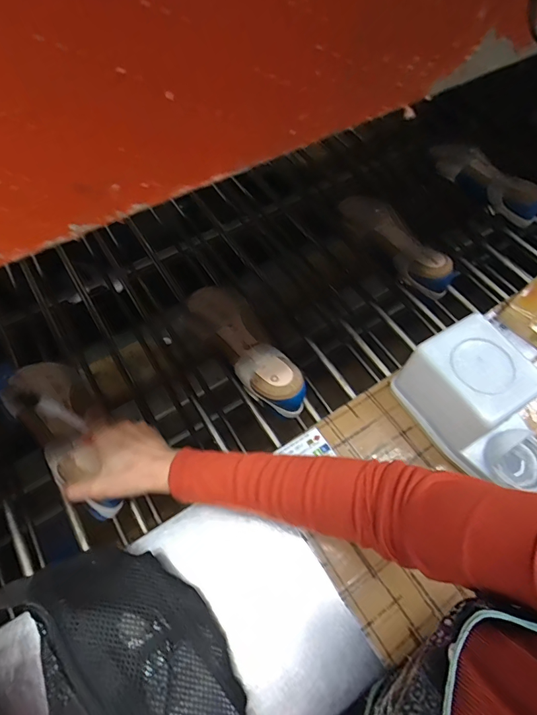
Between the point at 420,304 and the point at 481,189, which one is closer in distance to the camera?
the point at 420,304

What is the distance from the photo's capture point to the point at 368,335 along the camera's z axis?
0.93 m

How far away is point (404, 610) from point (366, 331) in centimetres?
65.1

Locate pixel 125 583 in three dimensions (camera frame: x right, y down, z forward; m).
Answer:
(-0.126, 0.199, 0.353)

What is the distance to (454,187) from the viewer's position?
2.493ft

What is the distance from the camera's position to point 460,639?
0.23 meters

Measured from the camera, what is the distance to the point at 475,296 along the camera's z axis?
3.115 feet

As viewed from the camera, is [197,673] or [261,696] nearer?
[197,673]

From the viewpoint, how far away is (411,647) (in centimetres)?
37.9

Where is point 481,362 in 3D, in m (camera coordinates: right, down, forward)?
(0.228, 0.005, 0.420)

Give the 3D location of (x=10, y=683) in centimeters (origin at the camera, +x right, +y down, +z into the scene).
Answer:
(-24.4, 30.8, 38.0)

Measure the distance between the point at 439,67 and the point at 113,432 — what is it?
1.324 feet

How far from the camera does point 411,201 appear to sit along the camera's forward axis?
0.79m

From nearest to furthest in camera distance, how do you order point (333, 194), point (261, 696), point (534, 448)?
1. point (261, 696)
2. point (534, 448)
3. point (333, 194)

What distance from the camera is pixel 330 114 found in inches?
6.69

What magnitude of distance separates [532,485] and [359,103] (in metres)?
0.44

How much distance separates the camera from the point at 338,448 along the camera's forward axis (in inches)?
18.61

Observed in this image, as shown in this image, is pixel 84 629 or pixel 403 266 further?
pixel 403 266

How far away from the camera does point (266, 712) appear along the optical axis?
363mm

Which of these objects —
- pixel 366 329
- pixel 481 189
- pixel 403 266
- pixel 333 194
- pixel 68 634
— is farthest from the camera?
pixel 366 329

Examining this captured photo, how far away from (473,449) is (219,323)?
1.146 ft

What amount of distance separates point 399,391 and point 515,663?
304mm

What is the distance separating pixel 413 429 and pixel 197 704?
1.127 ft
